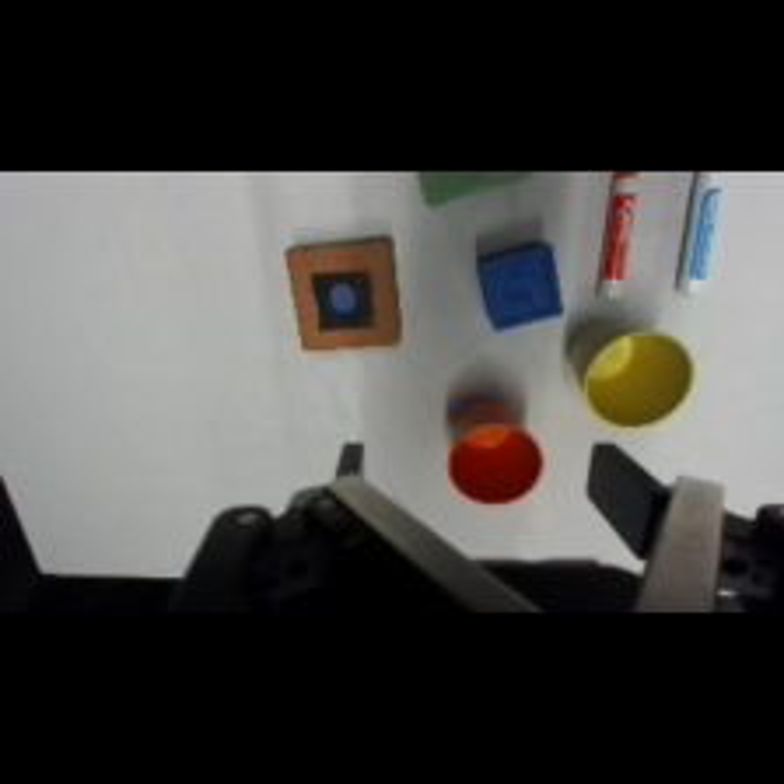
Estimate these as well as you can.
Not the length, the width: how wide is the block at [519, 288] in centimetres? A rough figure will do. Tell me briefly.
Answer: Just about 6 centimeters.
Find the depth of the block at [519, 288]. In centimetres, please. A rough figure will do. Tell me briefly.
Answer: About 34 centimeters.
